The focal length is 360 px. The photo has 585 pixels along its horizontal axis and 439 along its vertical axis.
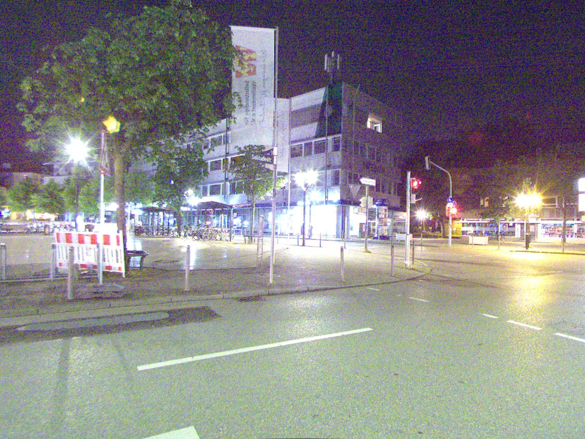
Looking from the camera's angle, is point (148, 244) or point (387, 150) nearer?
point (148, 244)

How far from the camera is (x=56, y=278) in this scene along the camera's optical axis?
27.1ft

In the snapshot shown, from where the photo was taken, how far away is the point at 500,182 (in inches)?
1698

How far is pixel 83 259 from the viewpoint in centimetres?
921

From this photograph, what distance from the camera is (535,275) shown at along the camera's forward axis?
35.6ft

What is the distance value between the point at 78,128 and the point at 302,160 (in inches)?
1318

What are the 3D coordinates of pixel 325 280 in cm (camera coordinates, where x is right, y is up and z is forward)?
(85, -150, 913)

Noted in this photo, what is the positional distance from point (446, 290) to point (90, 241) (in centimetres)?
859

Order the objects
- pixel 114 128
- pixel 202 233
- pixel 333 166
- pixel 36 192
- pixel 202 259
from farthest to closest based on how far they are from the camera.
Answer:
pixel 36 192, pixel 333 166, pixel 202 233, pixel 202 259, pixel 114 128

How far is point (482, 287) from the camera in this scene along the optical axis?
27.7 ft

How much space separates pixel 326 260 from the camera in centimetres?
1337

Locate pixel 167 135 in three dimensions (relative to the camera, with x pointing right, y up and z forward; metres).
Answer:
(-3.15, 2.04, 9.22)

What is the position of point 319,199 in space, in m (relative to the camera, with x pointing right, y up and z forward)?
(2.96, 2.04, 39.41)

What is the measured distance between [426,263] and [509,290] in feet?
18.8

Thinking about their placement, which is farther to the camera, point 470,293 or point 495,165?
point 495,165

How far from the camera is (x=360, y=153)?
42156 mm

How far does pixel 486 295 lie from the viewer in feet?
24.9

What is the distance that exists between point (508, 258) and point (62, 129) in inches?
722

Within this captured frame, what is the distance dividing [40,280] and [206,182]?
4854cm

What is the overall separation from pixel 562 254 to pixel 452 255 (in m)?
7.17

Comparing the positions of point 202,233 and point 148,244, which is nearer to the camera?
point 148,244

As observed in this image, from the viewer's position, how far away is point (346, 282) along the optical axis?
29.5 feet

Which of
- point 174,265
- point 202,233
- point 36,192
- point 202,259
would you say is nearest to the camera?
point 174,265
